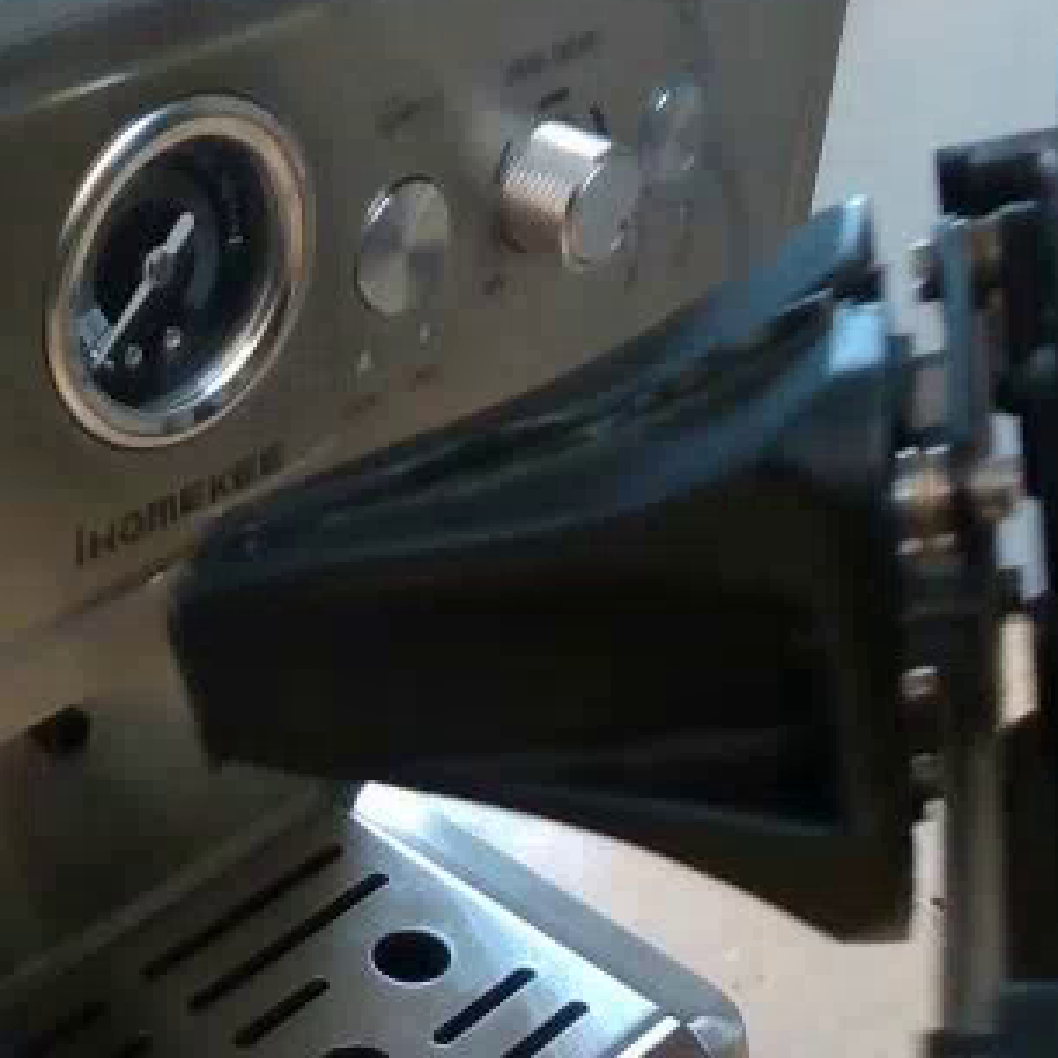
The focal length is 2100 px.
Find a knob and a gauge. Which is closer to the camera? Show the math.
Knob: at (563, 185), depth ~ 30.3 cm
Gauge: at (178, 282), depth ~ 27.2 cm
Depths: 27.2 < 30.3
Closer to the camera: gauge
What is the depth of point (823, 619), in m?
0.177
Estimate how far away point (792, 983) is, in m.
0.574
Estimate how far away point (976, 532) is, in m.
0.173
